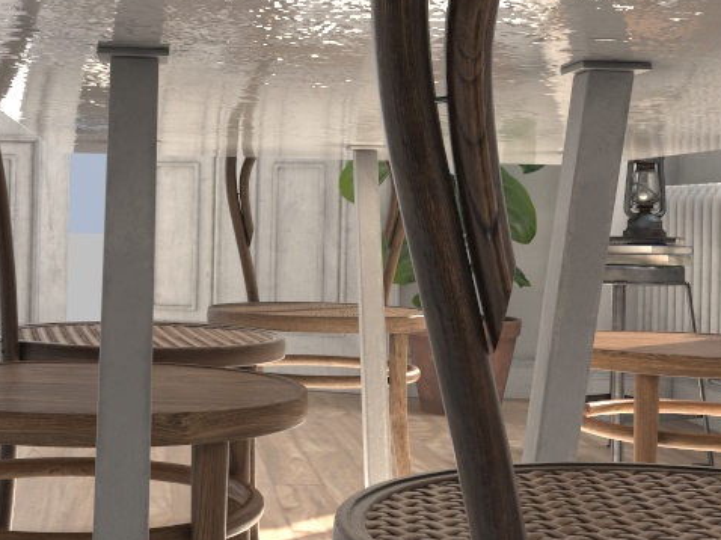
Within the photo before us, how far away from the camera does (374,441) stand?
83.2 inches

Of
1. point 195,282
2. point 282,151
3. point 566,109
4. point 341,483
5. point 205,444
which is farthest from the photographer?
point 195,282

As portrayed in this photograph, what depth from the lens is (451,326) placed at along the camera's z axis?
578mm

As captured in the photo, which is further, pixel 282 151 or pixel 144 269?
pixel 282 151

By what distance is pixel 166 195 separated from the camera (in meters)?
5.04

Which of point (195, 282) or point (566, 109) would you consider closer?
point (566, 109)

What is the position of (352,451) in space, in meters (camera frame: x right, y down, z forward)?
(-0.03, 0.49, 3.65)

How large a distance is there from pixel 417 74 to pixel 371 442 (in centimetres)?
159

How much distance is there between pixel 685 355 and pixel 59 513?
1.45m

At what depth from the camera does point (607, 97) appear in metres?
1.07

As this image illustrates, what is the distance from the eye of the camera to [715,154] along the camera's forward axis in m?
4.32

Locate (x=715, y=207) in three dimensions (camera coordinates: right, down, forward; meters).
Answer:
(1.00, -0.18, 3.88)

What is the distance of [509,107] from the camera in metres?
1.48

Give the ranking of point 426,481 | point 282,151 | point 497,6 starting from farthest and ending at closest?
point 282,151 > point 426,481 > point 497,6

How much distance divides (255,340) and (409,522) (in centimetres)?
116

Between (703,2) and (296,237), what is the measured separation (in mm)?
4174

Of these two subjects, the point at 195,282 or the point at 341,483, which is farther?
the point at 195,282

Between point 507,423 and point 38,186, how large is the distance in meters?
1.81

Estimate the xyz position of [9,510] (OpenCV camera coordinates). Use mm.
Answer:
(-472, 325, 1783)

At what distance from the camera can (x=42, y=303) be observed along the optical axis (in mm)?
4674

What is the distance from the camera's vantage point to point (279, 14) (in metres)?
0.83

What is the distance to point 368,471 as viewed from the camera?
6.88 feet

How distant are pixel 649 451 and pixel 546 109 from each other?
2.01ft
